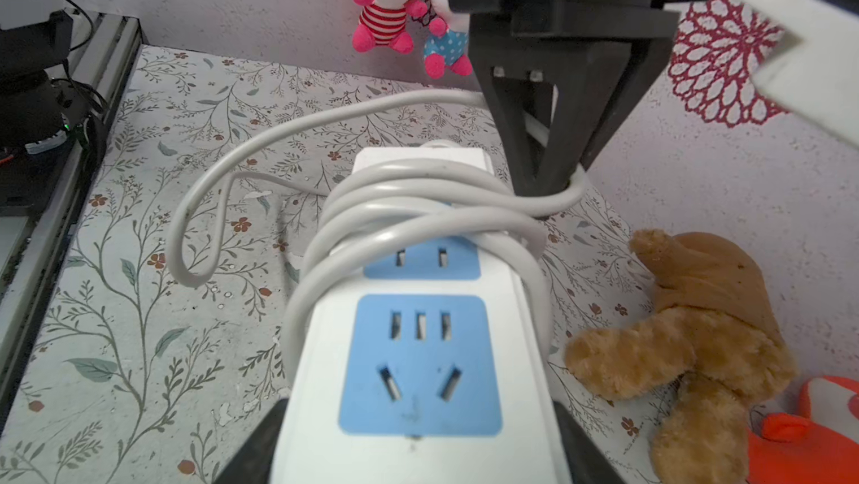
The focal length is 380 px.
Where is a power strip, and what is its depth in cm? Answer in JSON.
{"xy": [421, 459], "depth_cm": 6.9}
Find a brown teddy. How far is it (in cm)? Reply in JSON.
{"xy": [707, 338], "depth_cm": 35.7}
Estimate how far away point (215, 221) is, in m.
0.39
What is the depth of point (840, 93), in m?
0.09
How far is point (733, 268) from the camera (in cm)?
42.6
